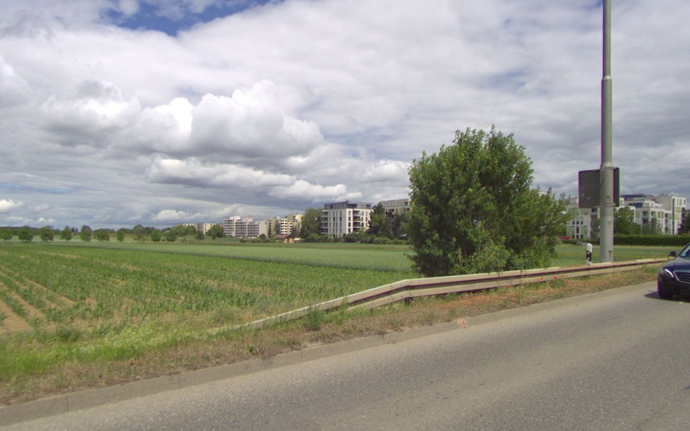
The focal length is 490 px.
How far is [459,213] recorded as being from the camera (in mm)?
10207

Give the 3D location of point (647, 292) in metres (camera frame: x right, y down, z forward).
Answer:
(7.63, 1.89, 13.23)

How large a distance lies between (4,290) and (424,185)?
20.9m

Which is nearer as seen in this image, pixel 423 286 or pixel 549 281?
pixel 423 286

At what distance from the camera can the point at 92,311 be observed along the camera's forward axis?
47.1 ft

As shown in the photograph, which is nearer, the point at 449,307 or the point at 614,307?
the point at 449,307

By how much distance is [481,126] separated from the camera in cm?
1047

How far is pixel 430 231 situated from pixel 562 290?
3330mm

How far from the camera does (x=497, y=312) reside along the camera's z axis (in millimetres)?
8821

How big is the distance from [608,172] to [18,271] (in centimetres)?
3443

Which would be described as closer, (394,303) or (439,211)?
(394,303)

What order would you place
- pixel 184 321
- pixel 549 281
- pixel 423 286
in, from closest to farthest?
1. pixel 423 286
2. pixel 549 281
3. pixel 184 321

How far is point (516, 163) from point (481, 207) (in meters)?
1.11

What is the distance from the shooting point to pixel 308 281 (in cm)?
2689

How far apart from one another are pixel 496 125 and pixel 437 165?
164cm

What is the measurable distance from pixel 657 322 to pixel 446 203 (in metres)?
4.09

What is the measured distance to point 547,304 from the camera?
1015 cm

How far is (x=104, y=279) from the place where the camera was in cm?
2613

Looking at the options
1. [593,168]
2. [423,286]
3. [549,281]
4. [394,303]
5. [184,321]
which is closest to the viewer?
[394,303]

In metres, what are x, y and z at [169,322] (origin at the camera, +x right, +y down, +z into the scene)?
(-4.72, 2.75, 12.65)

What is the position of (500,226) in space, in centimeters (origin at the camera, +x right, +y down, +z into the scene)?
(390, 28, 1284)

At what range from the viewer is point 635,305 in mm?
10748

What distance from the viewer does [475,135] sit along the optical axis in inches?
414
